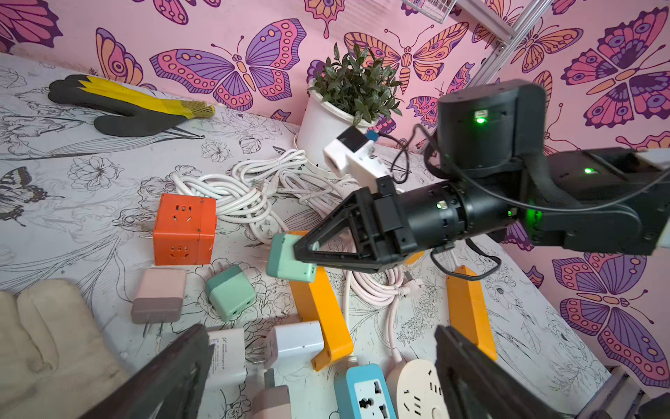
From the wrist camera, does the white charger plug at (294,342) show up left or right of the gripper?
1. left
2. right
1
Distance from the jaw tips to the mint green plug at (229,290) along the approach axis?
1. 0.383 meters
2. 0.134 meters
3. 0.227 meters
2
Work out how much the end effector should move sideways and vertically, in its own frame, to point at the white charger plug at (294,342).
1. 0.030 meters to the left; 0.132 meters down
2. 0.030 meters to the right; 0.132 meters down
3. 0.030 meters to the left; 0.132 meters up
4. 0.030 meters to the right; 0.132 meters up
1
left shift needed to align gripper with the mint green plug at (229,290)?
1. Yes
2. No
1
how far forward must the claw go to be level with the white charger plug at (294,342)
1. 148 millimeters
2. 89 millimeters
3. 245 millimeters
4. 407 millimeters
2
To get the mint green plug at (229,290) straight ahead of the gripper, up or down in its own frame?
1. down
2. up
1
